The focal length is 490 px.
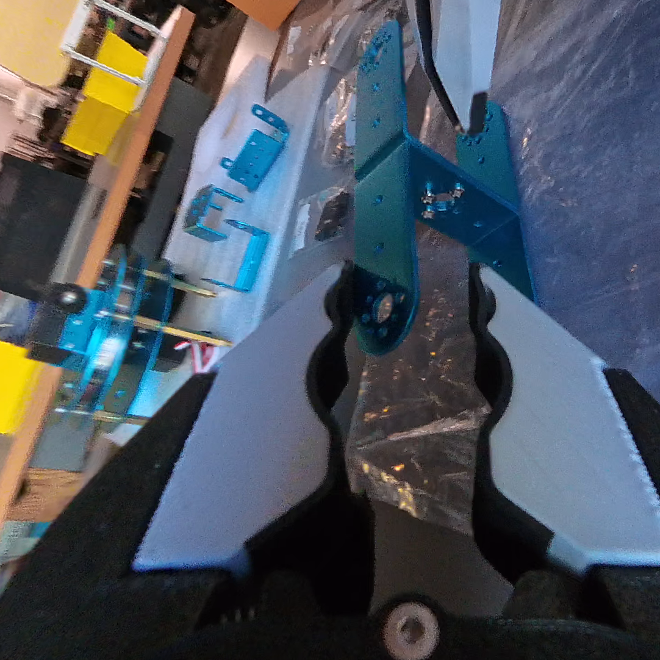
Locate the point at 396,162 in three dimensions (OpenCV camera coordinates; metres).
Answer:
(0.021, -0.049, 0.140)

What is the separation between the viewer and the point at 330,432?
0.268 feet

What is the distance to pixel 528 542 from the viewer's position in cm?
6.6

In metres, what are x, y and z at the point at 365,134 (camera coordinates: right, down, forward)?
(0.013, -0.065, 0.160)

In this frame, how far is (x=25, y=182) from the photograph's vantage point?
1.850 metres

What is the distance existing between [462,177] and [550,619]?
126mm

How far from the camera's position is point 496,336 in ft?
0.323

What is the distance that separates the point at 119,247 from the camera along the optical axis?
13.52 inches

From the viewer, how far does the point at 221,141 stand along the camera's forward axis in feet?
1.718

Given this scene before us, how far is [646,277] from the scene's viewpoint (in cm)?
12.2

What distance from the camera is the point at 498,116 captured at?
18.8 centimetres

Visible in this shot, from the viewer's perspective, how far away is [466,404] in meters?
0.166

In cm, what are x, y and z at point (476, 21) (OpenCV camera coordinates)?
(4.3, -8.9, 13.2)
